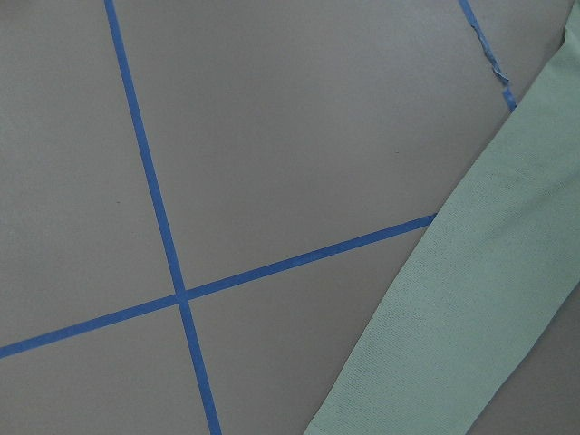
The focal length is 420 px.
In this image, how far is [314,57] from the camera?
0.478 metres

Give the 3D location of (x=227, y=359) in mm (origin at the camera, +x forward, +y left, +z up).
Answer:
(403, 60, -133)

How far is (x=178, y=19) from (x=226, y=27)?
0.186 ft

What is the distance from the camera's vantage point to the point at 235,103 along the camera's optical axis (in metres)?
0.463

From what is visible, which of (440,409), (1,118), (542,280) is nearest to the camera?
(440,409)

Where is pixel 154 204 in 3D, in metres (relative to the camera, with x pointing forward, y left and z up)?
(0.436, 0.141, 0.016)

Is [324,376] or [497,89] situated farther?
[497,89]

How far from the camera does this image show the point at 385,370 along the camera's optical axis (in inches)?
15.84

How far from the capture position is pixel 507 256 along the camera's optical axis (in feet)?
1.406

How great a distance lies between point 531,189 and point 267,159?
0.281 m

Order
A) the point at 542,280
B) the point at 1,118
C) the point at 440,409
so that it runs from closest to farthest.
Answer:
the point at 440,409
the point at 542,280
the point at 1,118

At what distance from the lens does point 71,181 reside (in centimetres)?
44.0

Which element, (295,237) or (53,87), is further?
(53,87)

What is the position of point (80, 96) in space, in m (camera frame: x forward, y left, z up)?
(0.462, 0.231, 0.136)

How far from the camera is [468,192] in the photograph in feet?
1.454

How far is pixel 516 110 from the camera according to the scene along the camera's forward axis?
46.5cm

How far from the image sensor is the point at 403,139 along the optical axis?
45.7cm

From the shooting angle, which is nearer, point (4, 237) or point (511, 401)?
point (511, 401)

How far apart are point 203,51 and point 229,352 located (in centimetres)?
33.0

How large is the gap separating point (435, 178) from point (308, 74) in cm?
18.1

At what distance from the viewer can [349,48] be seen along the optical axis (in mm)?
481

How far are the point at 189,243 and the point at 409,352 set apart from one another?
241mm

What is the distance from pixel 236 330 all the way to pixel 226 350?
21 millimetres
